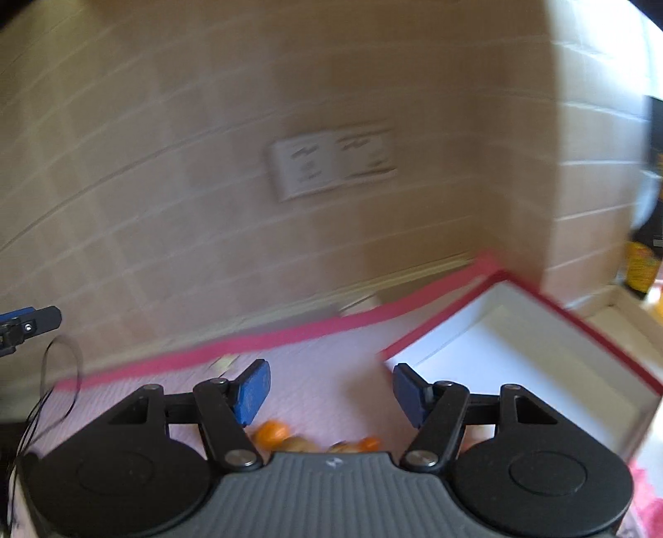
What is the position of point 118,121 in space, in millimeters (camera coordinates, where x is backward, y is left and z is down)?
(-305, 299, -234)

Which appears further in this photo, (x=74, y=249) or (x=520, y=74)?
(x=74, y=249)

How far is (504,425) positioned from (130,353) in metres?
0.63

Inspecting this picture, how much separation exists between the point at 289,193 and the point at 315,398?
289mm

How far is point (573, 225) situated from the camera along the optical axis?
1.059ft

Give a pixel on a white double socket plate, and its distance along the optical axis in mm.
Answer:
(332, 166), 417 mm

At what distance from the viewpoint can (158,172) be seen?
365 mm

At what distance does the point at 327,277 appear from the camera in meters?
0.52

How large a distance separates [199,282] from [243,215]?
137 mm

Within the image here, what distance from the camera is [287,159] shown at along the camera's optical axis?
0.40m

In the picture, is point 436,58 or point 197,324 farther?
point 197,324

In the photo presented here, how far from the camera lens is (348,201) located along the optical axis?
45.5 cm

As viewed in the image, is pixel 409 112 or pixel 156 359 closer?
pixel 409 112

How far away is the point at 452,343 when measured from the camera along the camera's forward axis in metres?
0.41

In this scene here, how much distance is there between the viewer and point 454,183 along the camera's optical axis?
1.551 ft

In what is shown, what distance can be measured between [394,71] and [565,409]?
1.646ft

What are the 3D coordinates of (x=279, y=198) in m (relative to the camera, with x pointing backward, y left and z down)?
(-0.430, 0.077, -0.132)

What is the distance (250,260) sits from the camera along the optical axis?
474 mm
